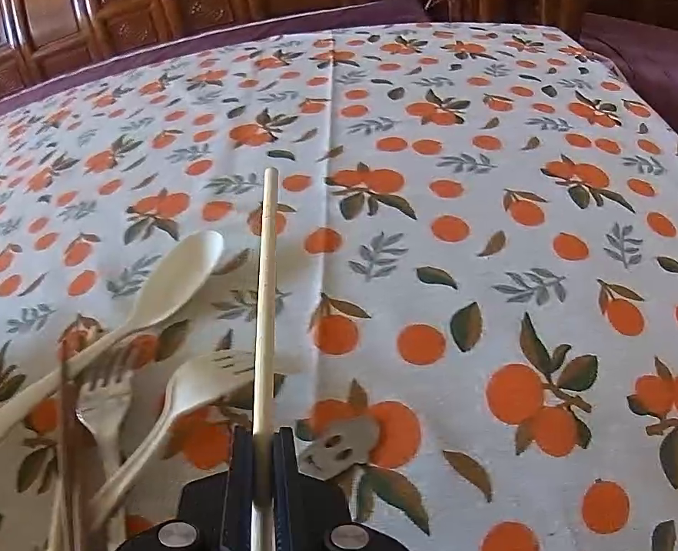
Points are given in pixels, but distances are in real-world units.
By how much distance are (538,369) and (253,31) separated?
1.010 metres

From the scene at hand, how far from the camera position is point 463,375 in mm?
187

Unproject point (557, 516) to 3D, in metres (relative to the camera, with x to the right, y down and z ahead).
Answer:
(0.081, 0.081, 0.140)

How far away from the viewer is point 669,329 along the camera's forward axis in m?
0.189

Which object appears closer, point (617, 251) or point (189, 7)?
point (617, 251)

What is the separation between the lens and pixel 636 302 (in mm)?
202

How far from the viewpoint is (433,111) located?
1.146 feet

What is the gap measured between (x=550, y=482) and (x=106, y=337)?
0.210 m

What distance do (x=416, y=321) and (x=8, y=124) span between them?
25.84 inches

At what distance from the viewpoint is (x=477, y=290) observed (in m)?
0.218

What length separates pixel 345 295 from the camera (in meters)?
0.224

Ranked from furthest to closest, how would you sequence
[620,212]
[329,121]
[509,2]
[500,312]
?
[509,2] → [329,121] → [620,212] → [500,312]

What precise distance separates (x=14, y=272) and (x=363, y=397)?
0.257 meters

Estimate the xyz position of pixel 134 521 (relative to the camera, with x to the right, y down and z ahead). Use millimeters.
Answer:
(-76, 94, 151)

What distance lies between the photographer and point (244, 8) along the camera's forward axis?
106.0 cm

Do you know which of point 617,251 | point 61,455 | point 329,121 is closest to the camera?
point 61,455

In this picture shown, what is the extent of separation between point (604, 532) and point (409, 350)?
111mm

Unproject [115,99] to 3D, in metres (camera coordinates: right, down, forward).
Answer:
(-0.252, -0.214, 0.485)

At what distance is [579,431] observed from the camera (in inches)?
6.36

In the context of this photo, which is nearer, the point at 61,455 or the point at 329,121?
the point at 61,455

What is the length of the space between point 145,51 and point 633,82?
1.081 m

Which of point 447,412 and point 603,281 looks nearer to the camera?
point 447,412

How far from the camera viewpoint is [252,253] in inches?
9.95
